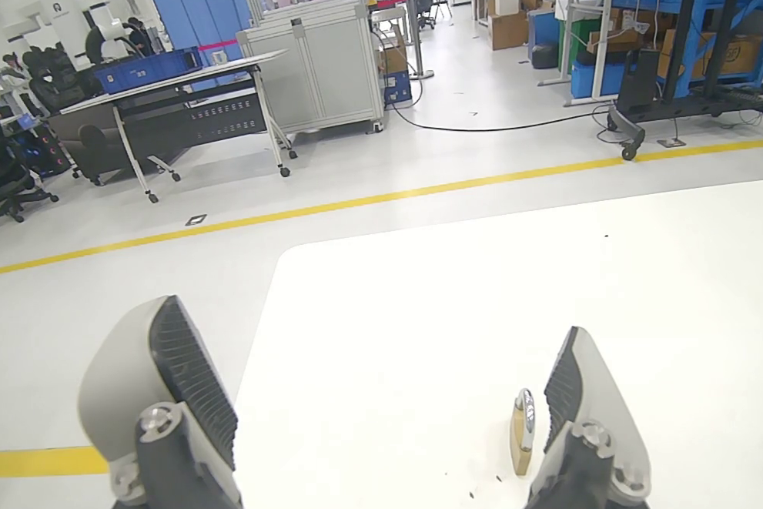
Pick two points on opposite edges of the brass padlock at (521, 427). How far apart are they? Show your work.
Real size ≈ 6.4 cm
Endpoints: (519, 476), (524, 389)
Size in pixels = √((524 - 519)² + (476 - 389)²) = 87 px
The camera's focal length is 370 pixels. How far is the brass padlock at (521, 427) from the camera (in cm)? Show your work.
Depth = focal length · real size / size in pixels = 370 · 6.4 / 87 = 27.2 cm
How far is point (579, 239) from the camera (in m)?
0.434
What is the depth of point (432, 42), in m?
5.222
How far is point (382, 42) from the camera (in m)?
3.240
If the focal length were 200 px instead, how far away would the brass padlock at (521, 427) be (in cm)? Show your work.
Depth = focal length · real size / size in pixels = 200 · 6.4 / 87 = 14.7 cm
